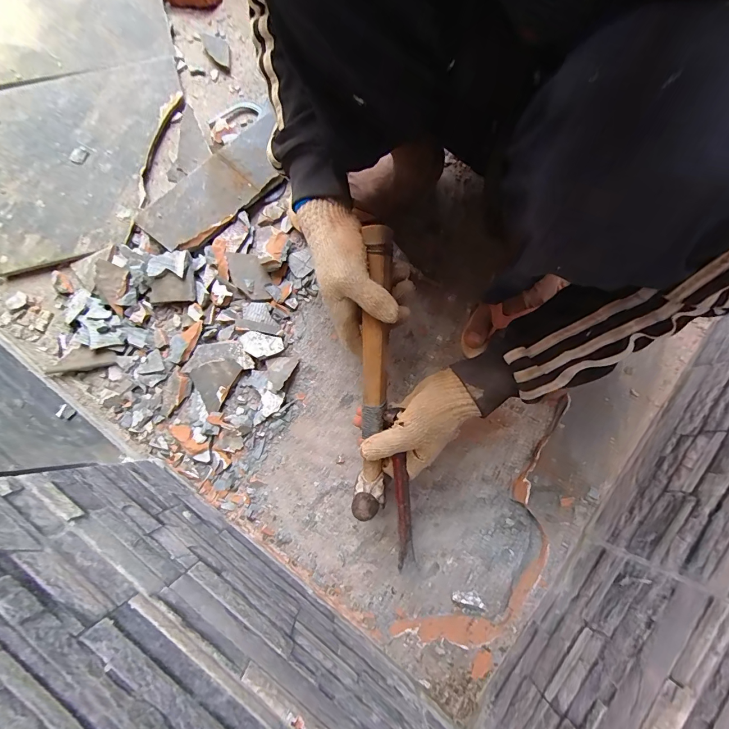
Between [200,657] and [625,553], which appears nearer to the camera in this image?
[200,657]

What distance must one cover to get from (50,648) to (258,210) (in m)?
0.51

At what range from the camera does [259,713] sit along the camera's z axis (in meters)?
0.23

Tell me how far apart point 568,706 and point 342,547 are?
25.8cm

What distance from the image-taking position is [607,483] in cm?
46.4

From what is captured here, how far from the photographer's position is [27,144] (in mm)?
528

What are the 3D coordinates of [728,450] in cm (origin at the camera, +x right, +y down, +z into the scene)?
(35.7, 8.5, 35.8)

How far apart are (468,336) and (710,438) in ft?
0.91

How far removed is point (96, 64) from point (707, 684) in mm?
1011

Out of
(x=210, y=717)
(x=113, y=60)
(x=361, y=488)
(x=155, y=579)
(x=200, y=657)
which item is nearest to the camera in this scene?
(x=210, y=717)

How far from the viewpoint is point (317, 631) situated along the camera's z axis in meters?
0.36

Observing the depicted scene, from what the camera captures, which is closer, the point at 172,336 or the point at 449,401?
the point at 449,401

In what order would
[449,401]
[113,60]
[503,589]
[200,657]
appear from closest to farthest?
[200,657]
[449,401]
[503,589]
[113,60]

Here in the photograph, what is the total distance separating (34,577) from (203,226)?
428 millimetres

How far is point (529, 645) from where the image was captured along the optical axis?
0.40 metres

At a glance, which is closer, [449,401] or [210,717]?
[210,717]

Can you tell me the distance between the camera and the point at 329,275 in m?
0.34

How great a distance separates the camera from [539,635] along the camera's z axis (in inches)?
15.86

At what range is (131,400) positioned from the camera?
47.5 cm

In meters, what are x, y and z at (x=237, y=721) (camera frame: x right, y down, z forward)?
(-0.076, 0.213, 0.218)

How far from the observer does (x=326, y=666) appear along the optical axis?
32.5 centimetres

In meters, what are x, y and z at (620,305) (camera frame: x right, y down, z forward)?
(0.221, -0.051, 0.315)

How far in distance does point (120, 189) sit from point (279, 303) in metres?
0.28
